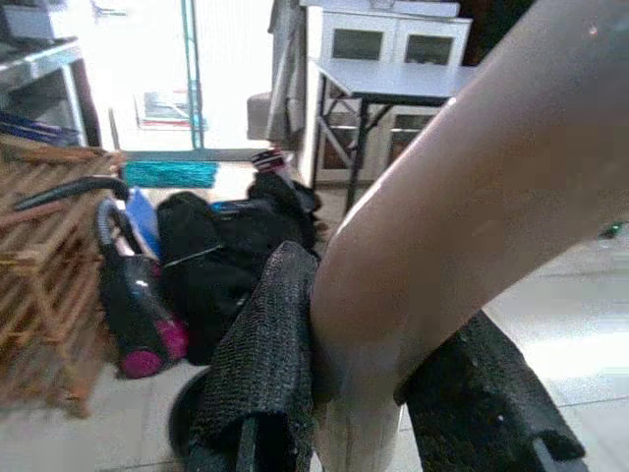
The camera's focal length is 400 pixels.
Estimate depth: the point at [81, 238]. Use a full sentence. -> The camera is separated from the point at [81, 238] by 1002 millimetres.
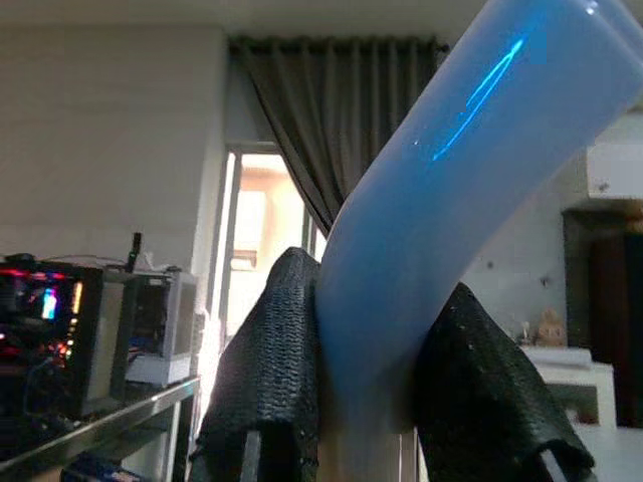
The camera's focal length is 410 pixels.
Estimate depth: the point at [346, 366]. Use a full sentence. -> The camera is separated from the point at [346, 366] by 69 millimetres.
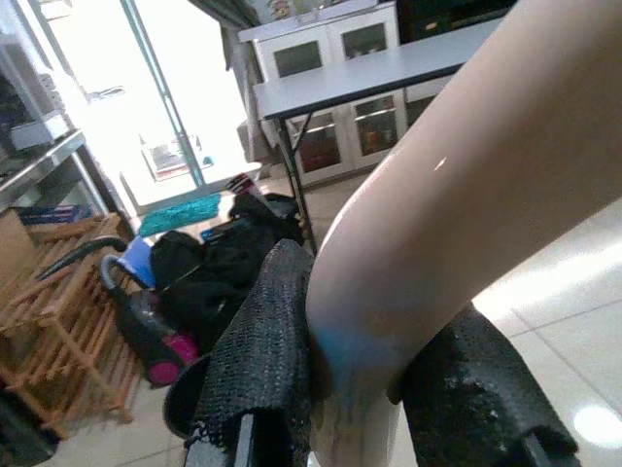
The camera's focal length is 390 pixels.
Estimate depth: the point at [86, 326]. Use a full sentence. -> The camera is separated from the point at [86, 326] by 1273 millimetres.
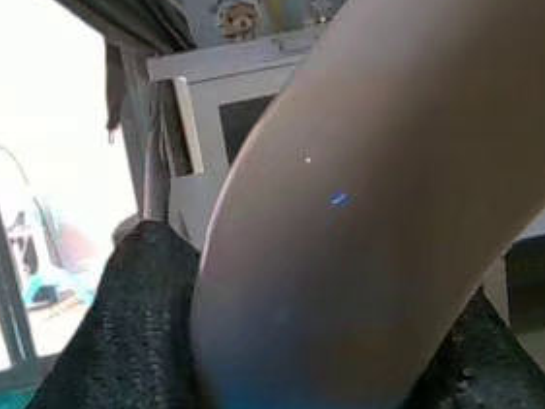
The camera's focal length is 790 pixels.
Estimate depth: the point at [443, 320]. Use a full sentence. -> The camera is separated from the point at [443, 320] by 64 millimetres.
